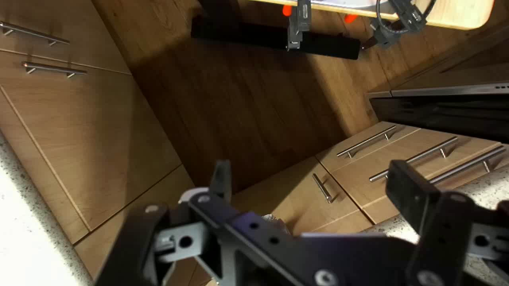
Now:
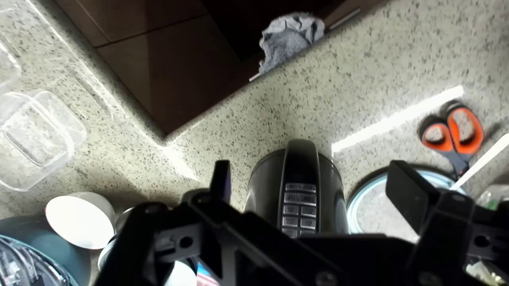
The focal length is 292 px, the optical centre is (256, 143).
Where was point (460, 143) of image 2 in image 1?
out of view
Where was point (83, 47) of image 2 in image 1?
[68, 257]
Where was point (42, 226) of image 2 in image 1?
out of view
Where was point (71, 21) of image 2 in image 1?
[63, 229]
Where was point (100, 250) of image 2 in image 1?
out of view
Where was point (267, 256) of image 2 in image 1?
on the gripper
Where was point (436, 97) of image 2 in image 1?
out of view
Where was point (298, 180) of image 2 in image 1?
out of view
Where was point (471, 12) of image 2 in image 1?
hidden
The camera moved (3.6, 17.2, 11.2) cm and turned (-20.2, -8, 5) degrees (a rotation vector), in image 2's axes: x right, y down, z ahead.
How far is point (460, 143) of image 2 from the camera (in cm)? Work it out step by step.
Same point in image 1: out of view, so can't triangulate
Depth ≈ 41.0 cm
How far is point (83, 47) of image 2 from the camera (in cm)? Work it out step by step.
Same point in image 1: (68, 257)
Lens distortion: small
Corrected for the turn = (68, 257) rotated by (20.2, 8, -5) degrees = (137, 157)
Disparity in y = 157 − 47 = 110 px
Pixels from centre = 157 − 143 = 14 px
Depth = (focal length × move down − pixels from centre × move ahead) ÷ disparity = (292 × 17.2 − 14 × 11.2) ÷ 110 = (5022.4 − 156.8) ÷ 110 = 4865.6 ÷ 110 = 44.2 cm
